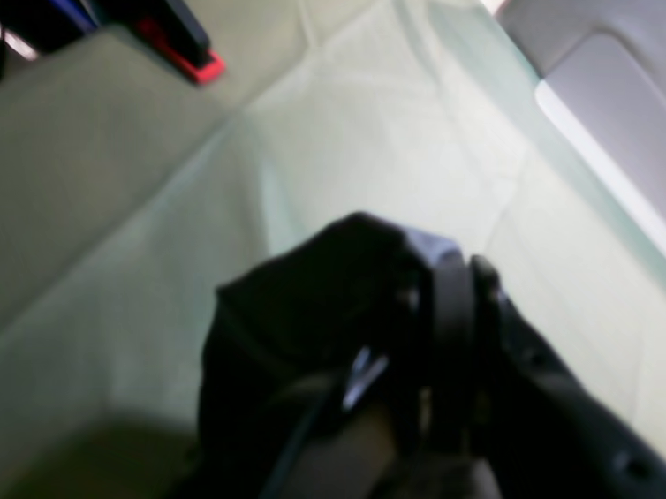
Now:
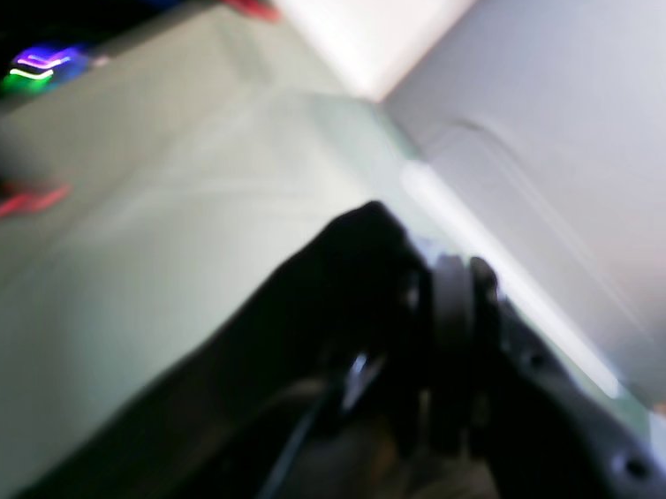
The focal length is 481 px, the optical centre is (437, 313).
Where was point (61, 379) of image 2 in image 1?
[235, 226]
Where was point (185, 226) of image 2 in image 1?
[336, 110]
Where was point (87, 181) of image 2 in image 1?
[254, 59]
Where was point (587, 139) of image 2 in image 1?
out of view
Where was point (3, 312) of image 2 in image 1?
[189, 161]
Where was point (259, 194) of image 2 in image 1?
[399, 91]
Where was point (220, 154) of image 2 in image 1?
[365, 50]
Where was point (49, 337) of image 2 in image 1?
[225, 189]
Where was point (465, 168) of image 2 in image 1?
[597, 84]
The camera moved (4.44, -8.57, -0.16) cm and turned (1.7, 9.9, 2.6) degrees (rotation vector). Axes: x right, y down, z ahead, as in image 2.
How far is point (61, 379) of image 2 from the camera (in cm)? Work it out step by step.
Same point in image 1: (235, 226)
Lens distortion: small
Corrected for the turn = (235, 226) rotated by (-1.7, -9.9, -2.6) degrees = (126, 245)
Parallax in y = 245 - 379 = -134 px
Pixels from centre = 245 - 313 = -68 px
Depth = (focal length · move down - pixels from centre · move ahead) / parallax = (481 · (-8.57) - (-68) · (-0.16)) / (-134) = (-4122.17 - 10.88) / (-134) = -4133.05 / (-134) = 30.8 cm
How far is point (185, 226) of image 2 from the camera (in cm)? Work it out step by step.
Same point in image 1: (336, 110)
Lens distortion: small
Corrected for the turn = (336, 110) rotated by (-1.7, -9.9, -2.6) degrees = (237, 123)
Parallax in y = 123 - 226 = -103 px
Pixels from centre = 123 - 313 = -190 px
Depth = (focal length · move down - pixels from centre · move ahead) / parallax = (481 · (-8.57) - (-190) · (-0.16)) / (-103) = (-4122.17 - 30.4) / (-103) = -4152.57 / (-103) = 40.3 cm
